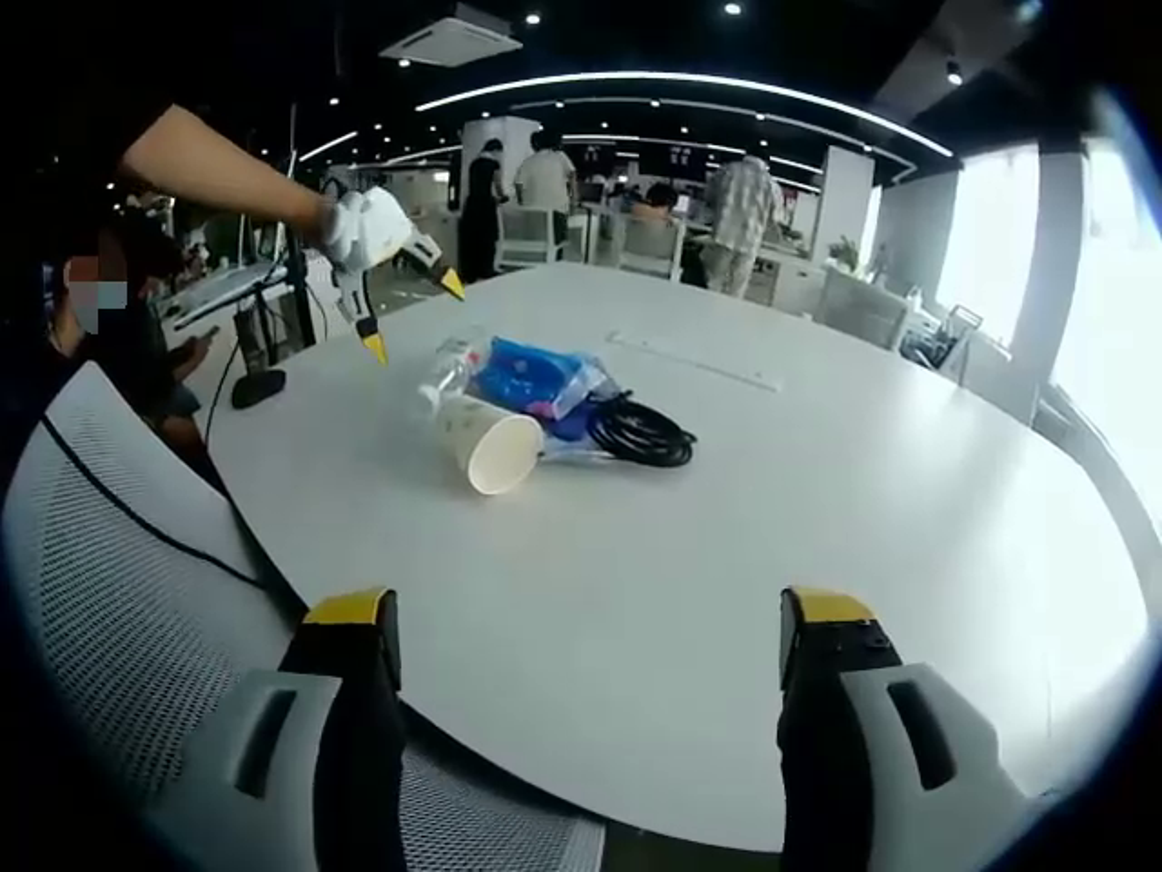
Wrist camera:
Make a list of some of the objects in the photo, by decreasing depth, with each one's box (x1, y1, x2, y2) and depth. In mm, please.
gray mesh chair: [496, 207, 566, 271], 2742 mm
green potted plant: [828, 236, 859, 272], 2566 mm
gray mesh chair: [615, 216, 686, 282], 2414 mm
blue plastic package: [474, 338, 608, 421], 415 mm
coiled black cable: [586, 392, 697, 469], 382 mm
white paper cup: [436, 396, 543, 496], 307 mm

